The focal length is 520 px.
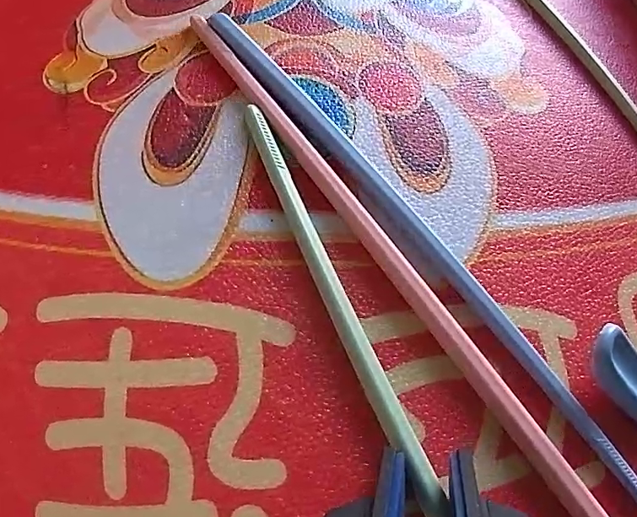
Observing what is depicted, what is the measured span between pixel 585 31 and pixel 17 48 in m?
0.264

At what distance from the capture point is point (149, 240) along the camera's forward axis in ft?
0.476

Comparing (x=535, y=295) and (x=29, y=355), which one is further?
(x=535, y=295)

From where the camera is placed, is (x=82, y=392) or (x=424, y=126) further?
(x=424, y=126)

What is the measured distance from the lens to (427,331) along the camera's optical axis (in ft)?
0.464

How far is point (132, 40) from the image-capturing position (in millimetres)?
181

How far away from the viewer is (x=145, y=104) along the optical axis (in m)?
0.167

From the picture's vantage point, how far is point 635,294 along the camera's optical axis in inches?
6.14

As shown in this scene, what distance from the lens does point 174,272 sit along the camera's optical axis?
142mm

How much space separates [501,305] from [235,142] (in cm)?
9.7

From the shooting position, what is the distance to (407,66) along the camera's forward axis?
0.189 m

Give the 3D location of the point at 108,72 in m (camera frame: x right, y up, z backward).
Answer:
(-0.079, 0.069, -0.173)

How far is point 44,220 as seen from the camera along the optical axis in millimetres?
145

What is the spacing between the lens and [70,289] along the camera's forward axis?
136 millimetres

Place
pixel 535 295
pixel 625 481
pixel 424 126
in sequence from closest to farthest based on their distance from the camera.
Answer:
pixel 625 481 → pixel 535 295 → pixel 424 126

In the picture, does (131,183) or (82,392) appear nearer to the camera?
(82,392)

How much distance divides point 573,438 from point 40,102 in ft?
0.692

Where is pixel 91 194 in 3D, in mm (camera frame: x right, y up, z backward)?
(-71, 21, -150)

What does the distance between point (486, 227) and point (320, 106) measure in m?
0.069

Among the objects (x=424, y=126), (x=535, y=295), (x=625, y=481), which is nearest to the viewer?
(x=625, y=481)

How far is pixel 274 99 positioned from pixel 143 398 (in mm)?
106

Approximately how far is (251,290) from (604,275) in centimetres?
11.6

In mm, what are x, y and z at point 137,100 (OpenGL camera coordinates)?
(-64, 55, -168)
